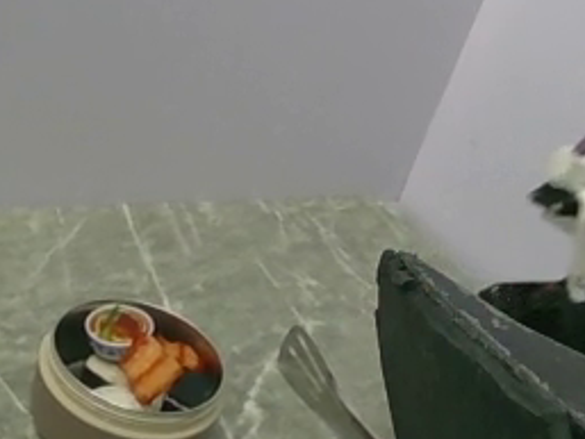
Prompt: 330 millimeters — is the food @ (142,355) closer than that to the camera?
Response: Nope

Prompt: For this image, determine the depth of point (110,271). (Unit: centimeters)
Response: Point (110,271) sits about 70.8 centimeters away.

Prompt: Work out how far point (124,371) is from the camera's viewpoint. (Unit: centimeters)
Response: Close to 53.1 centimeters.

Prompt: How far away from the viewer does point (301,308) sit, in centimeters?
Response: 76.6 centimeters.

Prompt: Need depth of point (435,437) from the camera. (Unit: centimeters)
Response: Estimated at 11.9 centimeters.

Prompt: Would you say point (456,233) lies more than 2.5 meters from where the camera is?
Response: Nope

